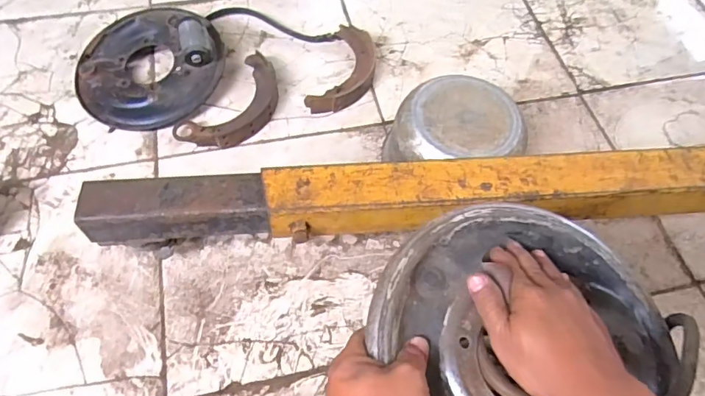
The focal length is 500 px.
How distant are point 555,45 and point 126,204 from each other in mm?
862

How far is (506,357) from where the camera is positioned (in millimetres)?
370

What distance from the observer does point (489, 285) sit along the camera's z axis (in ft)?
1.308

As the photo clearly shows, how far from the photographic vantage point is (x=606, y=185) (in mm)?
659

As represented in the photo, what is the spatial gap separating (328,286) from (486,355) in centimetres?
36.9

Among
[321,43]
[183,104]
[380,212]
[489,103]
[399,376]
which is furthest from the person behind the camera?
[321,43]

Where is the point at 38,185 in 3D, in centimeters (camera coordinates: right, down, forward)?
(-51.2, -2.1, 81.2)

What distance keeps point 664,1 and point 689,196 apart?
2.091ft

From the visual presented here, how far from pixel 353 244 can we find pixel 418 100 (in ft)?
0.803

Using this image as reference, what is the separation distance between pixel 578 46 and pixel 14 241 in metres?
1.079

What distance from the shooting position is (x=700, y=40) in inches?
40.74

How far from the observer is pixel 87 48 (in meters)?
0.933

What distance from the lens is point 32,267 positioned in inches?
29.20

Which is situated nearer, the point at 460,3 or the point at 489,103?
the point at 489,103

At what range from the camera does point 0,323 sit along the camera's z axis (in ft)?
2.285

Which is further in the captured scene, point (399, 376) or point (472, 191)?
point (472, 191)

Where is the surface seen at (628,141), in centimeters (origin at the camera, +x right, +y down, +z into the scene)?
(50.3, -10.2, 90.6)

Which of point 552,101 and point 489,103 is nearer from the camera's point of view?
point 489,103

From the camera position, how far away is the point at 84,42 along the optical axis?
95.1 cm

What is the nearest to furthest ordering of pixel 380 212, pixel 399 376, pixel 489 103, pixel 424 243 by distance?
pixel 399 376
pixel 424 243
pixel 380 212
pixel 489 103

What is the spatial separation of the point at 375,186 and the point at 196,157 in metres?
0.368

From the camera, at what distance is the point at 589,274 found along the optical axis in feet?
1.521

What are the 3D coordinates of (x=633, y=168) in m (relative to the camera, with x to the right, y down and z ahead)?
(0.382, -0.039, 0.675)
